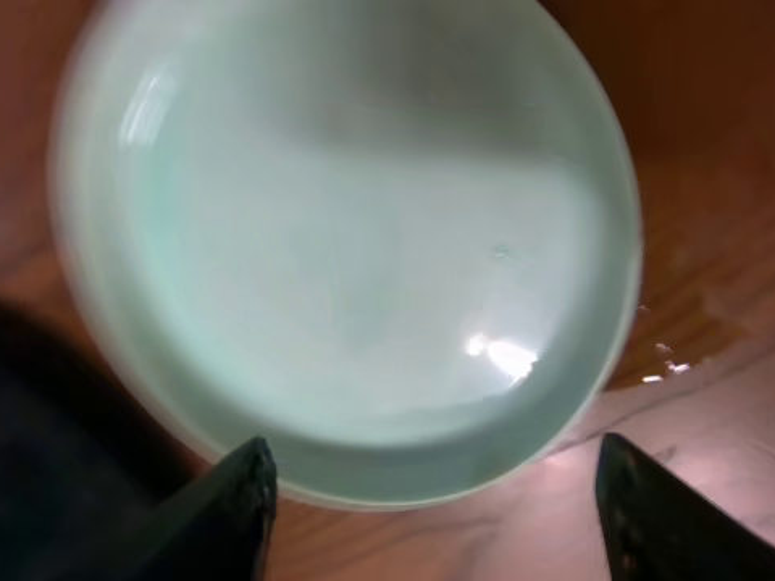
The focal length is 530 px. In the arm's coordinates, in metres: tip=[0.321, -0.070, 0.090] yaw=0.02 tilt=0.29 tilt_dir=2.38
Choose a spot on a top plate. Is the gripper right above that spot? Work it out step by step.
Top plate: at (351, 210)
Spot straight below the gripper: (485, 326)
Offset right in the picture ~ -0.050 m
Offset up in the picture ~ 0.041 m
Picture right, in the arm's axes = (cos(yaw), sin(yaw)) = (cos(0.02), sin(0.02)) = (1.000, 0.020)
Picture up, in the arm's axes = (-sin(yaw), cos(yaw)) = (-0.020, 1.000)
Move = offset right * picture right + offset up * picture up = -0.050 * (1.000, 0.020) + 0.041 * (-0.020, 1.000) = (-0.051, 0.040) m
New position = tip + move = (0.321, -0.070) + (-0.051, 0.040) = (0.270, -0.030) m
Distance to move = sqrt((-0.051)**2 + 0.040**2) = 0.065 m
Lined up (within 0.02 m)? 0.065 >= 0.02, so no
